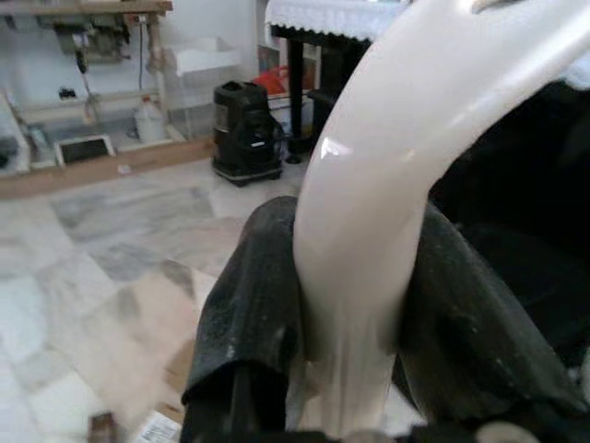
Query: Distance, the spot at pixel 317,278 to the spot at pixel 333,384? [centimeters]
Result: 2.8 cm
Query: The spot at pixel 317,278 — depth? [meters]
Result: 0.062 m
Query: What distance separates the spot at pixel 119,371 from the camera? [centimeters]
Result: 91.3 cm
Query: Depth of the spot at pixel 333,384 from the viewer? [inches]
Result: 3.0 in
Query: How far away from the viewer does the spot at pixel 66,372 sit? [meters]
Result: 0.910 m
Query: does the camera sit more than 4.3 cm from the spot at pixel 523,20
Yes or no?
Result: Yes
